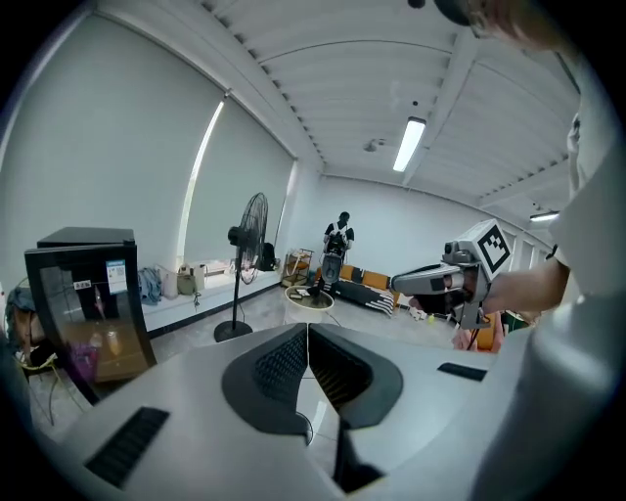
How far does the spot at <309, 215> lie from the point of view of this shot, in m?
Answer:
approx. 3.304m
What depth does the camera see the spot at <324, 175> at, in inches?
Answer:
approx. 129.4in
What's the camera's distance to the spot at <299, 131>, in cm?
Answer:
approx. 191.2cm
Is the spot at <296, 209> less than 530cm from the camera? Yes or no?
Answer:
yes
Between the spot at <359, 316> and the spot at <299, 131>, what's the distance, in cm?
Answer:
approx. 318.1cm
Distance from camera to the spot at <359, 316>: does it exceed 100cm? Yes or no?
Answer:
yes
